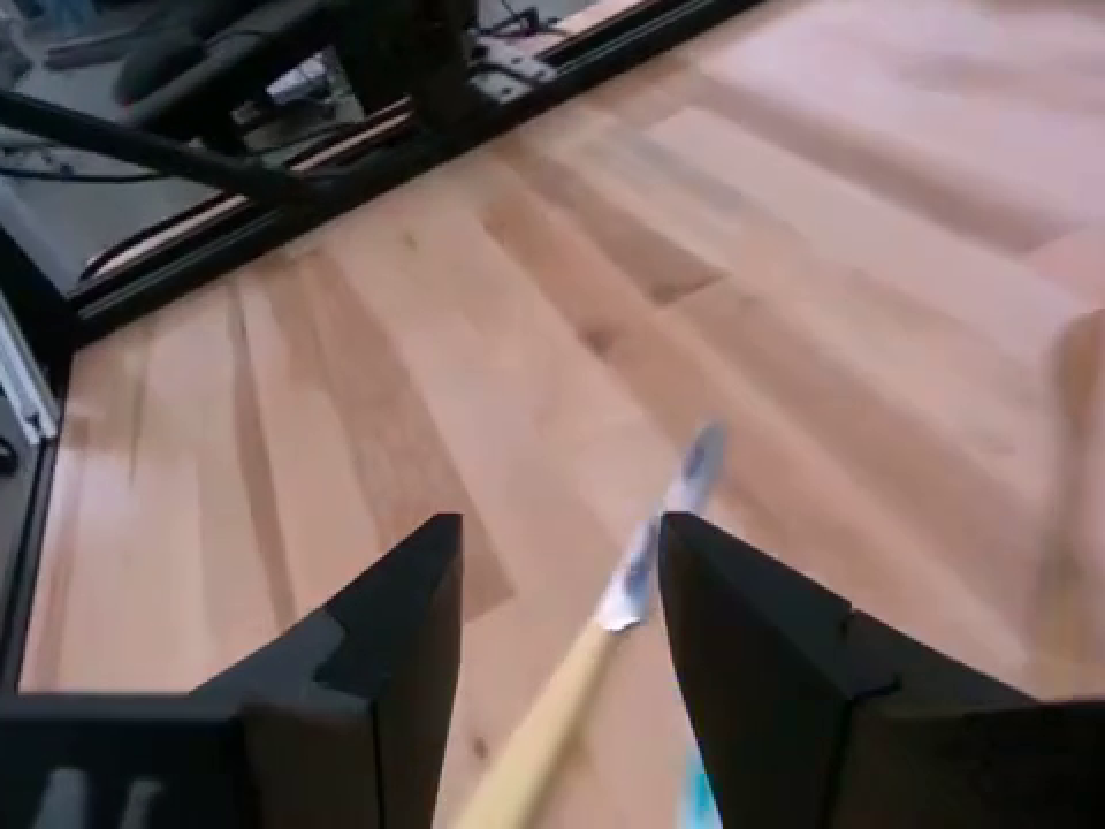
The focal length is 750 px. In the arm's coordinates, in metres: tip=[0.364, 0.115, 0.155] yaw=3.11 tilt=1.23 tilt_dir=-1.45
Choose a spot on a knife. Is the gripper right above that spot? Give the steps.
Knife: pixel (532, 770)
Going straight down, the gripper lands: below the picture
Error right in the picture ≈ -0.059 m
Error up in the picture ≈ 0.035 m
Picture right, in the arm's axes = (cos(yaw), sin(yaw)) = (cos(3.11), sin(3.11)) = (-1.000, 0.032)
Picture up, in the arm's axes = (-sin(yaw), cos(yaw)) = (-0.032, -1.000)
Move = error right × picture right + error up × picture up = -0.059 × (-1.000, 0.032) + 0.035 × (-0.032, -1.000) = (0.058, -0.037) m
Target = tip + move = (0.364, 0.115) + (0.058, -0.037) = (0.422, 0.078) m
Distance to move = √(0.058² + (-0.037)²) = 0.069 m
Lined up (within 0.02 m)? 0.069 ≥ 0.02, so no
